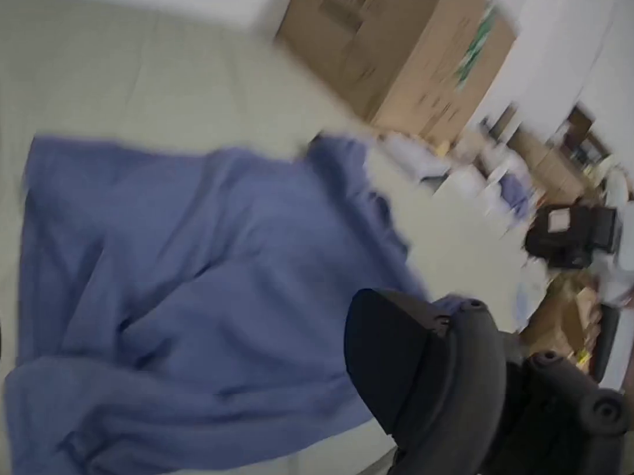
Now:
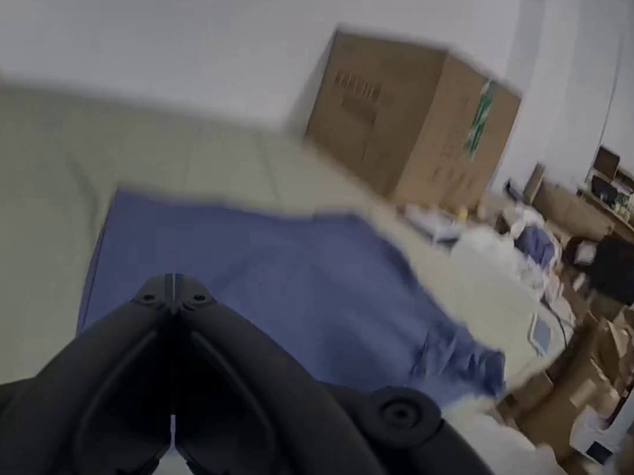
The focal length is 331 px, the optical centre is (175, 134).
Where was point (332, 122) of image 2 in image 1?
[308, 25]
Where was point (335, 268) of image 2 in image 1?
[316, 210]
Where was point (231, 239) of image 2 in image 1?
[189, 172]
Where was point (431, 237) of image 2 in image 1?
[413, 174]
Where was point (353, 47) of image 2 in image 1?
out of view
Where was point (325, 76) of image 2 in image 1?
out of view
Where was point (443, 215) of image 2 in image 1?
[425, 148]
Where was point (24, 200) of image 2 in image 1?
out of view
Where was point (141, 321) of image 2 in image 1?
on the gripper
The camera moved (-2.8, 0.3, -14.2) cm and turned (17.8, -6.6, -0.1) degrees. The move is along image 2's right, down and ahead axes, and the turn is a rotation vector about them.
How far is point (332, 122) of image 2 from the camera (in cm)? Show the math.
Match in image 1: (308, 25)
Lens distortion: too large to triangulate
Estimated depth ≈ 121.6 cm
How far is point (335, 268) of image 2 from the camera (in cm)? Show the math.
Match in image 1: (316, 210)
Lens distortion: too large to triangulate
Estimated depth ≈ 51.3 cm
